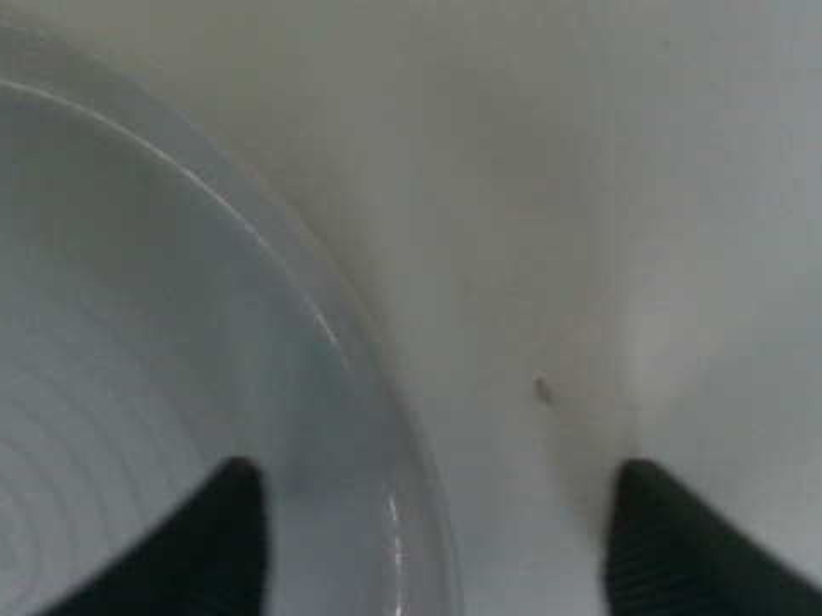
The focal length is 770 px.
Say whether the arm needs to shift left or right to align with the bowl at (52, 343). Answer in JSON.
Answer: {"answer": "left"}
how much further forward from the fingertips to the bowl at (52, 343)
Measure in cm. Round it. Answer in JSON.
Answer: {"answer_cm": 3}
